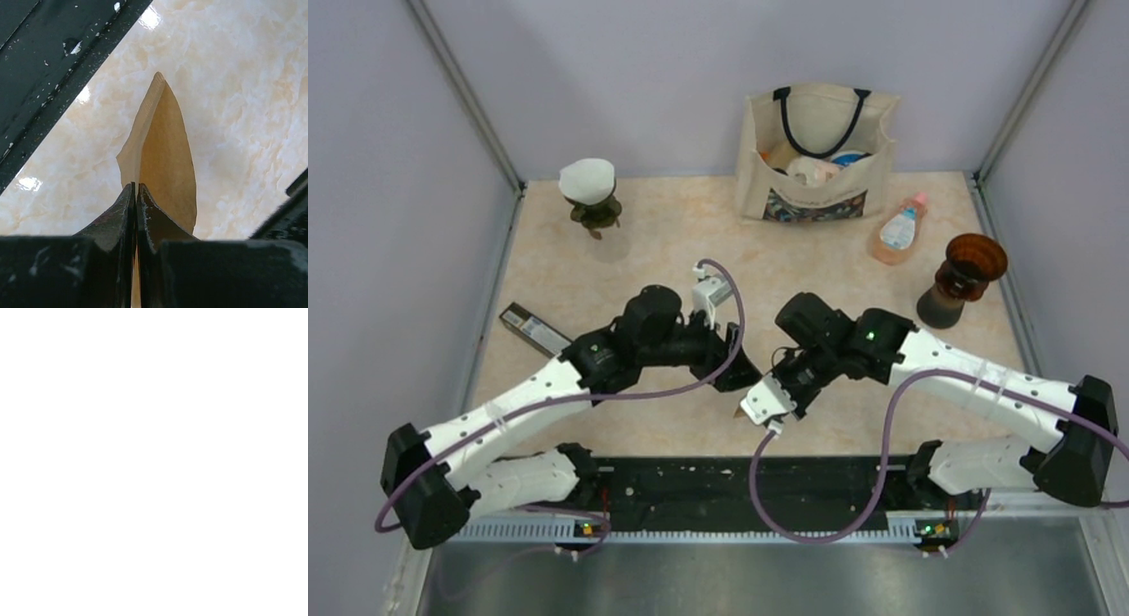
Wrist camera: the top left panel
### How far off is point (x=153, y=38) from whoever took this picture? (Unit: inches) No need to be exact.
~11 in

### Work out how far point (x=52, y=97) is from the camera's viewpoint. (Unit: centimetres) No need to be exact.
~26 cm

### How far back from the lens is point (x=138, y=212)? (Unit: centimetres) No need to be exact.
~10 cm

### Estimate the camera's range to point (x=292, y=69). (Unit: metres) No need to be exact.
~0.36 m

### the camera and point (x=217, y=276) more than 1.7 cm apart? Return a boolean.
True

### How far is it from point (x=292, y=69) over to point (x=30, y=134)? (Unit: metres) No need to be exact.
~0.36 m

